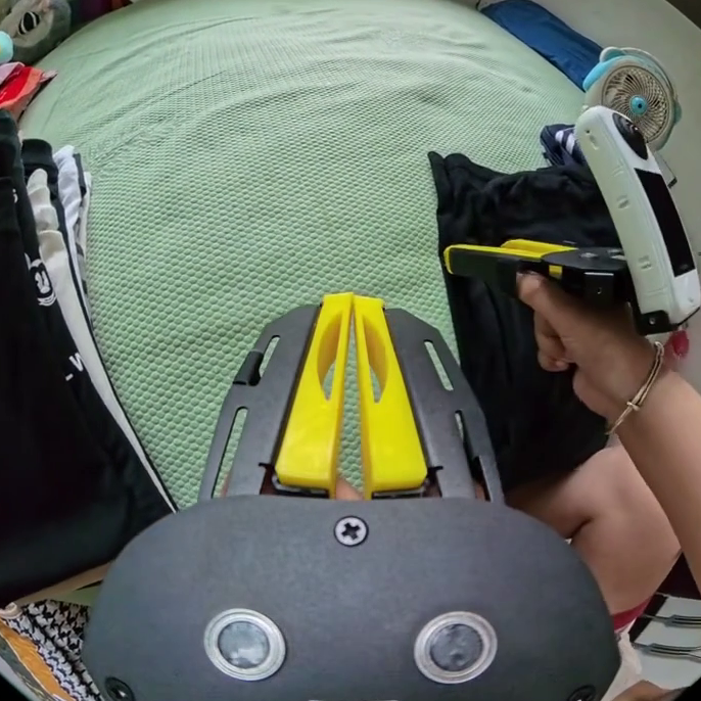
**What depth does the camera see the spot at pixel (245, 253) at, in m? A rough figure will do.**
The depth is 0.23 meters.

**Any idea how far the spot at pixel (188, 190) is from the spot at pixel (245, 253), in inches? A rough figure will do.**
I'd say 4 inches.

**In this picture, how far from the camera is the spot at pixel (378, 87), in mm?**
I'd say 306 millimeters.

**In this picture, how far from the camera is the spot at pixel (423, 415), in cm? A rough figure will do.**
Somewhere near 8 centimeters.

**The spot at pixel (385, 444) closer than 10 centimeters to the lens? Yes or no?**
yes

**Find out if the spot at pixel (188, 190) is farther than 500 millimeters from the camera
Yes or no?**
no

